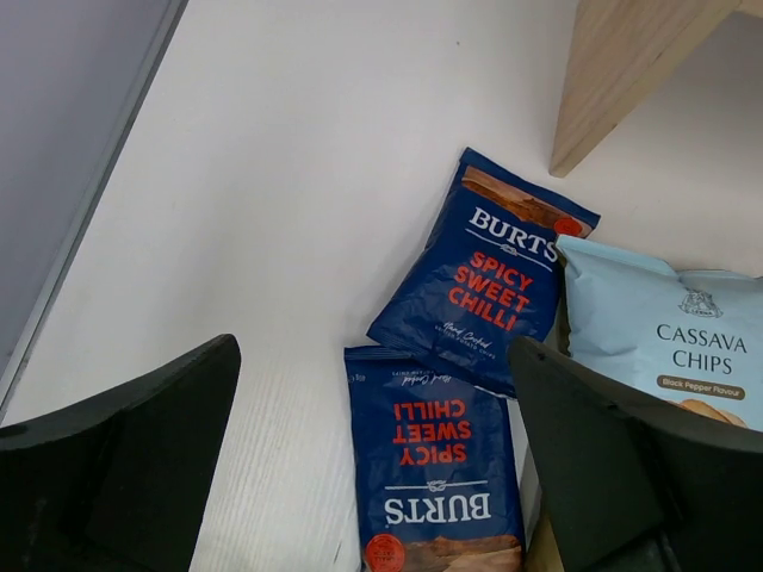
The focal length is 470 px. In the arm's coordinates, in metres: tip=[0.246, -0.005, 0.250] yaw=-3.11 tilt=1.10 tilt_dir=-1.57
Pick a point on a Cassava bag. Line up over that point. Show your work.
Cassava bag: at (674, 334)
Where the gripper would land: (361, 381)
Offset right in the image ~ 0.221 m
Offset up in the image ~ 0.032 m
Image right, in the arm's axes = (cos(yaw), sin(yaw)) = (cos(-3.11), sin(-3.11)) = (-1.000, -0.032)
Image up, in the arm's axes = (-sin(yaw), cos(yaw)) = (0.032, -1.000)
Move = offset right * image right + offset up * image up = 0.221 * (-1.000, -0.032) + 0.032 * (0.032, -1.000) = (-0.220, -0.039) m
Goal = tip + move = (0.246, -0.005) + (-0.220, -0.039) = (0.026, -0.044) m
Distance to move = sqrt((-0.220)**2 + (-0.039)**2) = 0.223 m
Lined up before the move (within 0.02 m)? 0.223 >= 0.02, so no
